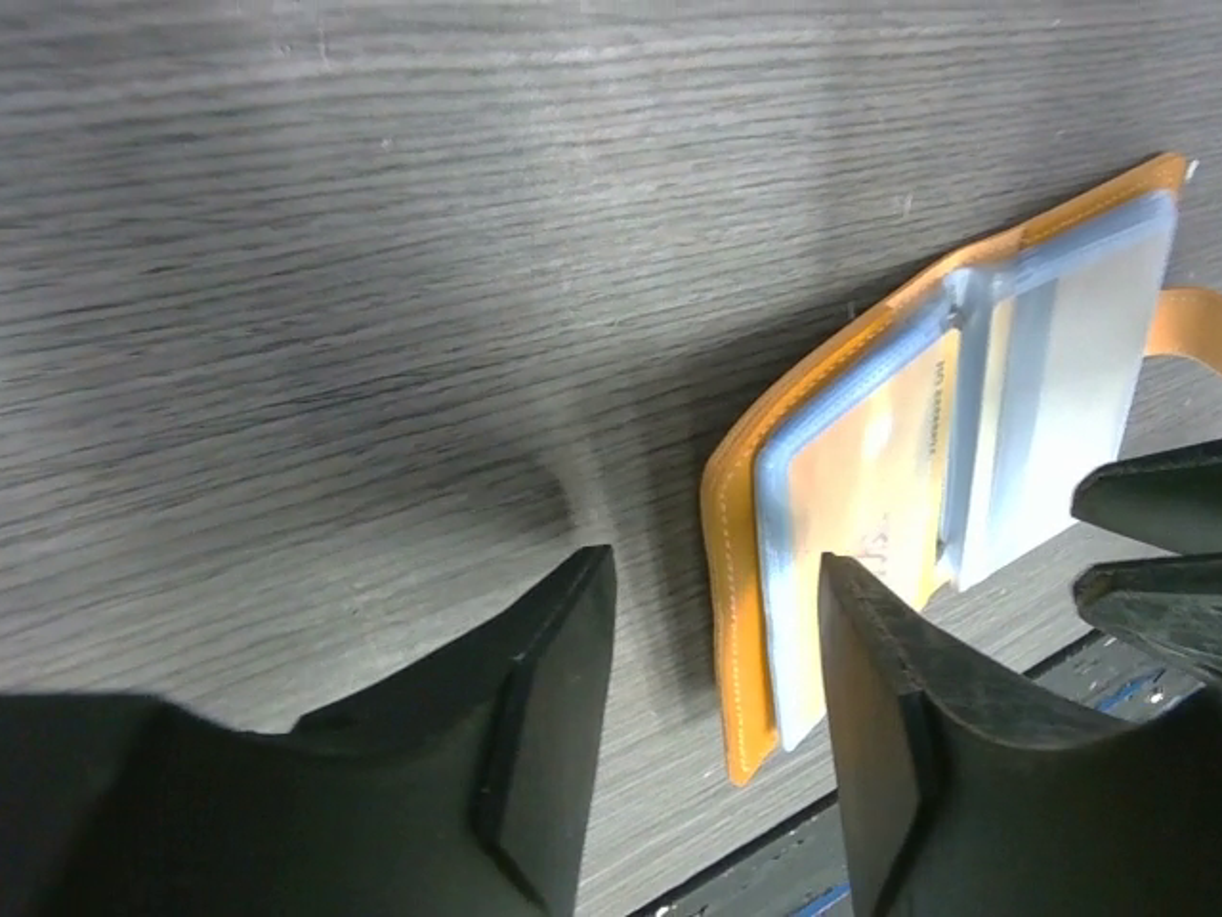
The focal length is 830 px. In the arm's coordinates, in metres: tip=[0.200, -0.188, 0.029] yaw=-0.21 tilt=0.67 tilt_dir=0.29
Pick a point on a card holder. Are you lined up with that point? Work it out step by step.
Card holder: pixel (1005, 277)
Going straight down, the gripper lands at: (696, 550)
Offset right in the image ≈ 0.081 m
Offset up in the image ≈ 0.035 m
Image right, in the arm's axes = (cos(yaw), sin(yaw)) = (cos(-0.21), sin(-0.21)) = (0.978, -0.208)
Image up, in the arm's axes = (-sin(yaw), cos(yaw)) = (0.208, 0.978)
Move = offset right × image right + offset up × image up = 0.081 × (0.978, -0.208) + 0.035 × (0.208, 0.978) = (0.086, 0.017) m
Target = tip + move = (0.200, -0.188) + (0.086, 0.017) = (0.286, -0.171) m
Distance to move = √(0.086² + 0.017²) = 0.088 m
Lined up (within 0.02 m)? 0.088 ≥ 0.02, so no
